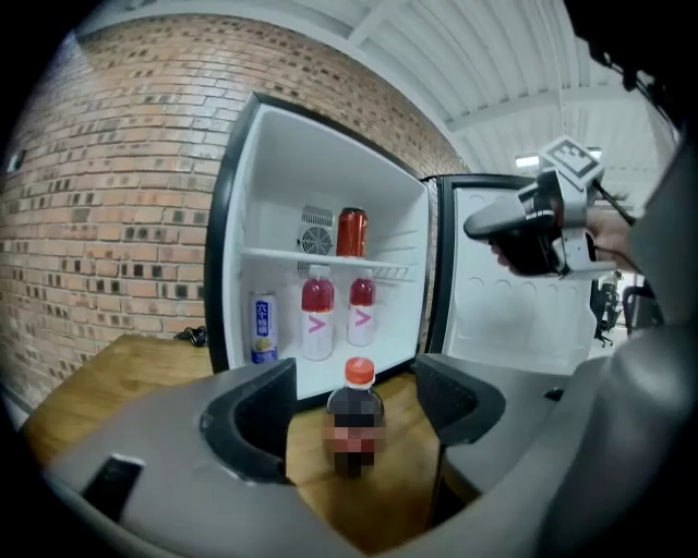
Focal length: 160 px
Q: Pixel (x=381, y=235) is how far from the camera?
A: Close to 18.4 inches.
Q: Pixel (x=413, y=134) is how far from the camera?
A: Close to 37.0 inches.
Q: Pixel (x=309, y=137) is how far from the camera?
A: Close to 8.5 inches.
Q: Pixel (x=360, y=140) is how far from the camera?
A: Close to 9.2 inches.
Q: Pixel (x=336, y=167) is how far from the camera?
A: Close to 11.8 inches.
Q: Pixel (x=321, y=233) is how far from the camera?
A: Close to 16.7 inches.
